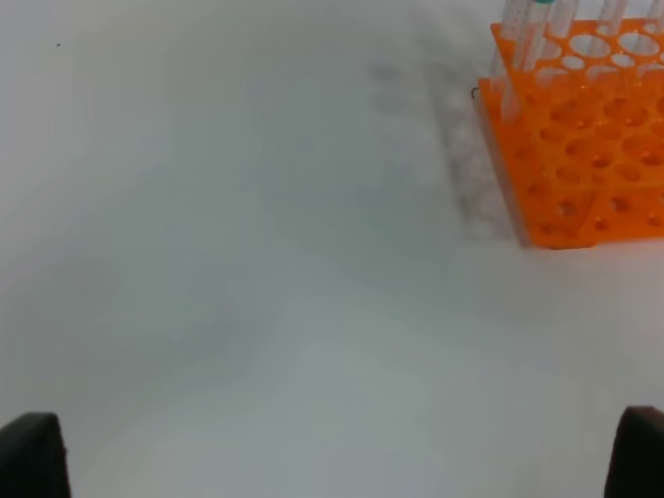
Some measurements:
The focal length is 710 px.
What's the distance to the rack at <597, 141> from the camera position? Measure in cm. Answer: 39
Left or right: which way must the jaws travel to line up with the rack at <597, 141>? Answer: right
